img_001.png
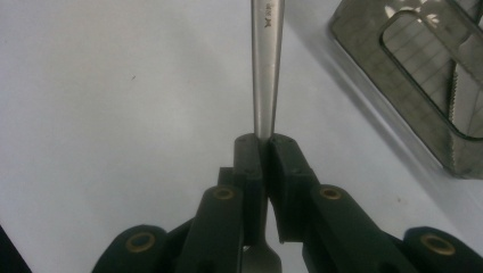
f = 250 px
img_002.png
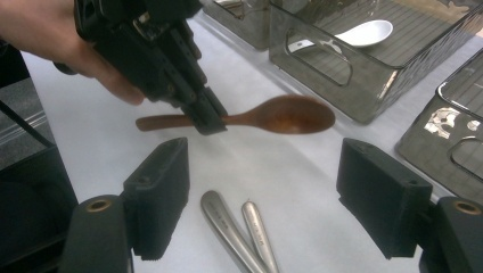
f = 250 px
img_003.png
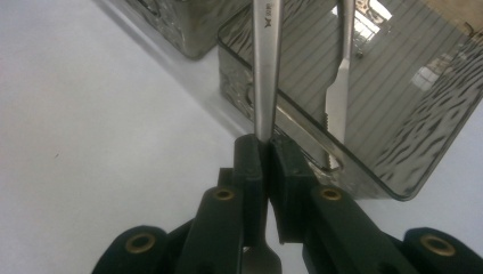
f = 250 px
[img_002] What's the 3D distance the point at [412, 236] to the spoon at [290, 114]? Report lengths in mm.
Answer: Roughly 142 mm in a straight line.
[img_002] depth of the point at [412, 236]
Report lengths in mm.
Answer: Looks like 73 mm.
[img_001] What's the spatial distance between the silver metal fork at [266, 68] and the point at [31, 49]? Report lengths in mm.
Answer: They're about 186 mm apart.
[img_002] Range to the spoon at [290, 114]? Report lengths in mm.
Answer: Close to 206 mm.
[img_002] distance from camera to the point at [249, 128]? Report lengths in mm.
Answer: Depth: 262 mm.
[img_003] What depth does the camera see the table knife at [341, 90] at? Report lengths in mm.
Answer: Estimated at 235 mm.
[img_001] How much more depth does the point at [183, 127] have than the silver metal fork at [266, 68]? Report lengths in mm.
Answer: Something like 92 mm.
